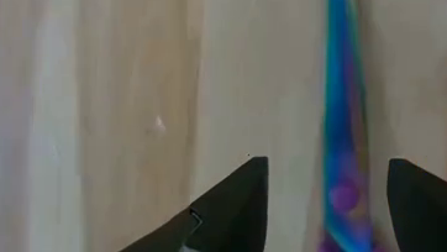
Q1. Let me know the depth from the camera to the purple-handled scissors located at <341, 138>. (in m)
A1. 0.138 m.

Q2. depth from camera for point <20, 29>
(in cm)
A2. 15.5 cm.

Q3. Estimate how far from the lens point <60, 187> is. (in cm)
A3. 17.4 cm.

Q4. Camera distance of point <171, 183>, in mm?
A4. 163 mm.

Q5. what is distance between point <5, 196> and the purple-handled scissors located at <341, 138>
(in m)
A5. 0.137 m.

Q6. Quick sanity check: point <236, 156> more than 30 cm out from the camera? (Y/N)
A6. N.

